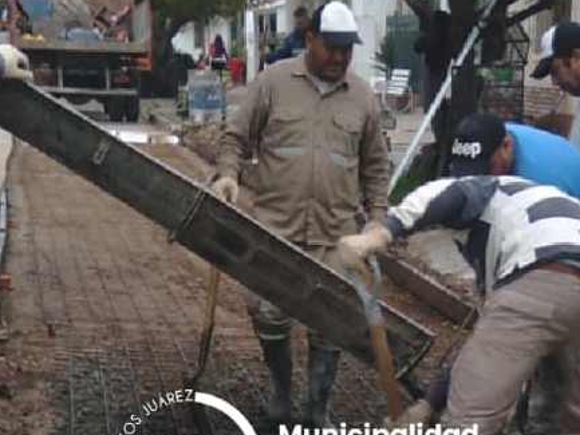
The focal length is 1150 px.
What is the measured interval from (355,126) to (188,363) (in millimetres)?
1883

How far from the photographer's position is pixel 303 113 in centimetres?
490

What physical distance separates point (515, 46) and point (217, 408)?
7073mm

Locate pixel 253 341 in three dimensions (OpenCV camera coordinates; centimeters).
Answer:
(-21, 72, 667)

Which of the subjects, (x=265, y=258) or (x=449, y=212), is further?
(x=265, y=258)

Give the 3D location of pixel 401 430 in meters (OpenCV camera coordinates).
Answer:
(0.37, 0.71, 3.84)

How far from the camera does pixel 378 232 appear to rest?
3633 mm

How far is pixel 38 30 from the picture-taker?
72.7 feet

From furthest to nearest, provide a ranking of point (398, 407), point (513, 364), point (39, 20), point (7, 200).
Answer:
point (39, 20) > point (7, 200) > point (398, 407) > point (513, 364)

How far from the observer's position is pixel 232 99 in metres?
26.8

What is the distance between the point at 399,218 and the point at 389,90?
2021 cm

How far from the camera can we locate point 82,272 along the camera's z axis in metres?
8.48

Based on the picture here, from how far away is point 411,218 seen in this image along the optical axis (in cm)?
356

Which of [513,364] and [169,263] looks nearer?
[513,364]

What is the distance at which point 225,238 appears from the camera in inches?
168

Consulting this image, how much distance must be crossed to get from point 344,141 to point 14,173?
968cm

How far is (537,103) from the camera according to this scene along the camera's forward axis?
14.2 m

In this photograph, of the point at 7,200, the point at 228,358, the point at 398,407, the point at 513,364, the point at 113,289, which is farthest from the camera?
the point at 7,200

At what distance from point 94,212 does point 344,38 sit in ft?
23.1

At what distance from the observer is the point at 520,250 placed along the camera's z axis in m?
3.52

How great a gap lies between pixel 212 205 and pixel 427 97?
7.85 meters

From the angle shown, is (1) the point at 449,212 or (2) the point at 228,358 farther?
(2) the point at 228,358

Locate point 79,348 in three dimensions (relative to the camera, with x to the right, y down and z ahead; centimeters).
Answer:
(-118, 73, 640)
